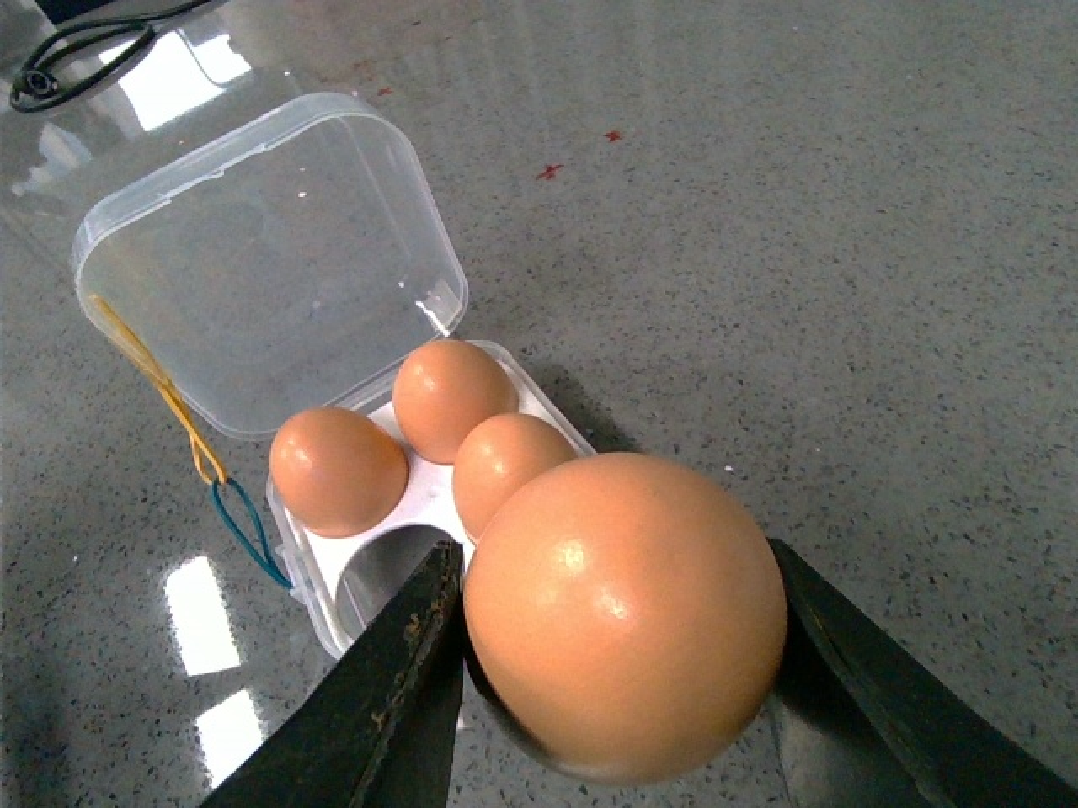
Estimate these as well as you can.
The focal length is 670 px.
To grasp the egg, what opening width is needed in cm? 3.8 cm wide.
How far is the egg from me, looking through this camera in cm? Its depth is about 7.3 cm.
How far do you reckon the egg seen at (622, 615) is from the box seen at (361, 566) in cm? Looks like 16.5 cm.
